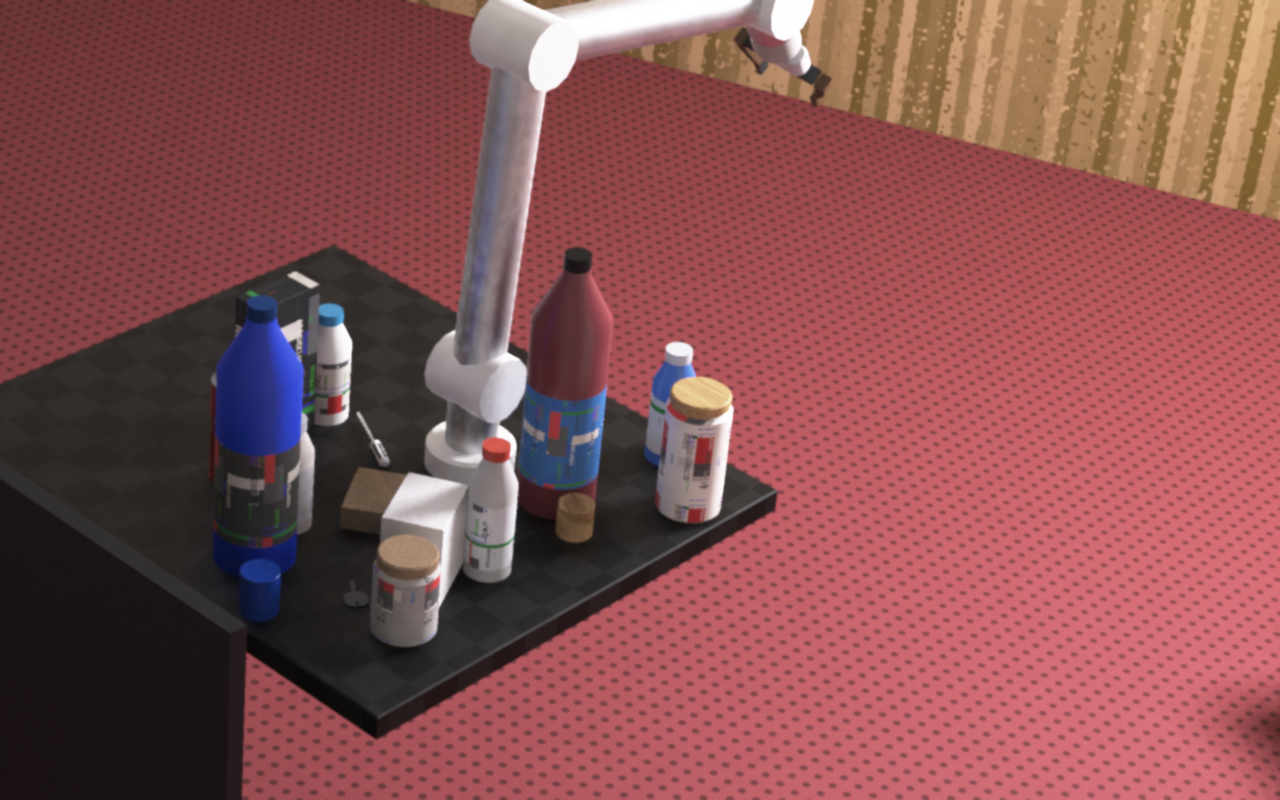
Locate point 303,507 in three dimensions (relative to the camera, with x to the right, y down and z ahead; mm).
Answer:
(-361, 115, 3187)

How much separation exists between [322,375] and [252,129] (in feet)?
8.029

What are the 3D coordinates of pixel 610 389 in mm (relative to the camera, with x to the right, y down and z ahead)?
(-50, -18, 5030)

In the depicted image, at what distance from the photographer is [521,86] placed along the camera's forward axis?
309.4cm

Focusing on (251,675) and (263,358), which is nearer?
(263,358)

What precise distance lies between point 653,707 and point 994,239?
5.436ft

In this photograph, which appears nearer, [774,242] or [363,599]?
[363,599]

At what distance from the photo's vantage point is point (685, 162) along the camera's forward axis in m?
5.773

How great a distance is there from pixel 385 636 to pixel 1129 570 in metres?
1.968

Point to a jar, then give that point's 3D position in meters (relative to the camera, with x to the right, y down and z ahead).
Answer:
(694, 450), at (0.059, 0.055, 3.231)

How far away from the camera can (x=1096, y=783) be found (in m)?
4.240

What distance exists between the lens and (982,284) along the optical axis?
5.466 metres

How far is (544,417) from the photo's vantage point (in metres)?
3.208

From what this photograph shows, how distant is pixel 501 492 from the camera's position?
122.14 inches

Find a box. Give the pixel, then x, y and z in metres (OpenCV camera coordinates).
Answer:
(369, 499), at (-0.293, 0.108, 3.221)

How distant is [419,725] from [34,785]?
4.004 ft

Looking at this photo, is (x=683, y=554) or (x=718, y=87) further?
(x=718, y=87)

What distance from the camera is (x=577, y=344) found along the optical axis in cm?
315.5

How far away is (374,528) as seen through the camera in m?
3.212
